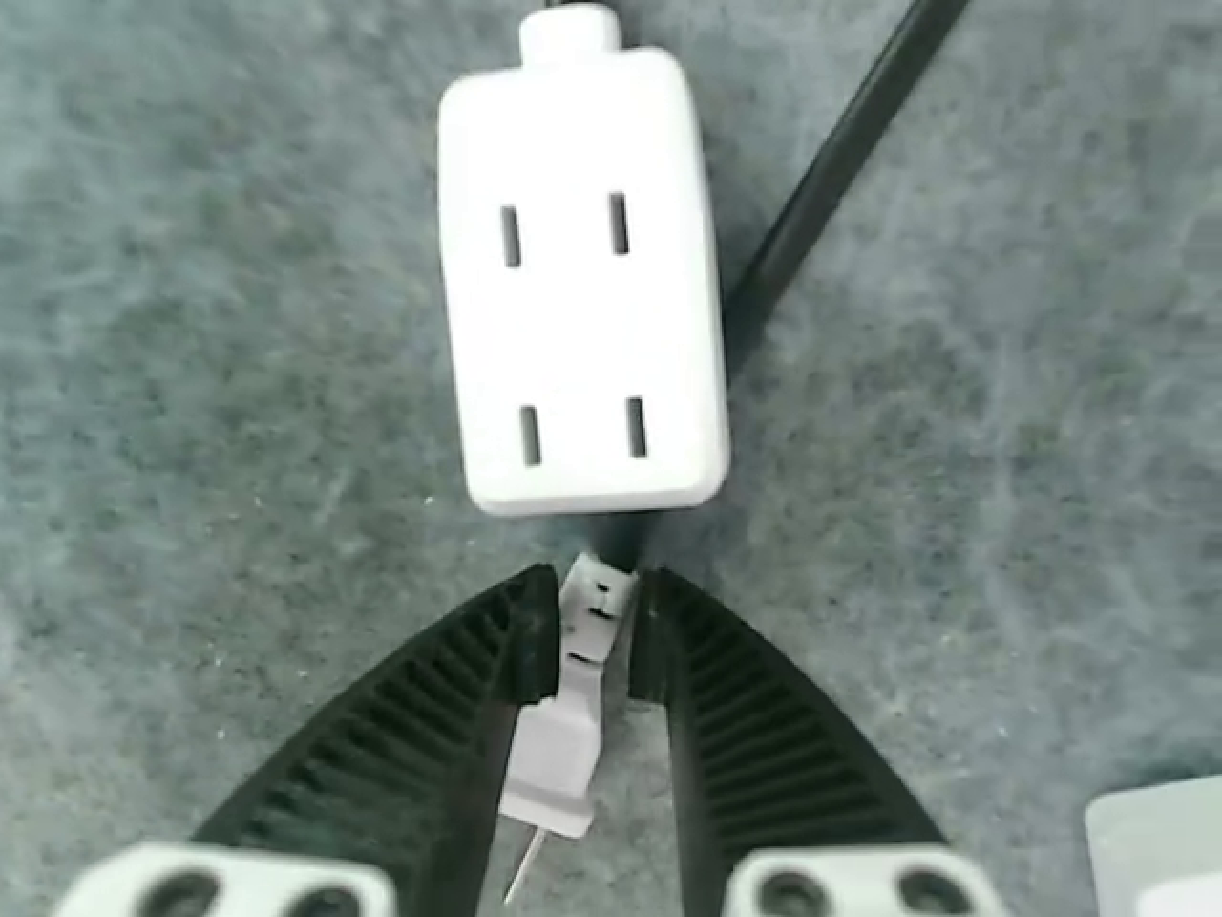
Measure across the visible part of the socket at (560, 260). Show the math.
True size: about 3.1 cm
Opposite edges: (443, 270), (715, 249)
Size in the image = sqrt((715 - 443)^2 + (270 - 249)^2) = 273 px
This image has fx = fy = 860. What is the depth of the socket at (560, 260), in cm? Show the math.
Depth = focal length * true size / size in the image = 860 * 3.1 / 273 = 9.8 cm
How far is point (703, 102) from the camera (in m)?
0.109
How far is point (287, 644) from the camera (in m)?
0.135
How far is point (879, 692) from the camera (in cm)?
12.7
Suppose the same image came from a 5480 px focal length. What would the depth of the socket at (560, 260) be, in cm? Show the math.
Depth = focal length * true size / size in the image = 5480 * 3.1 / 273 = 62.2 cm
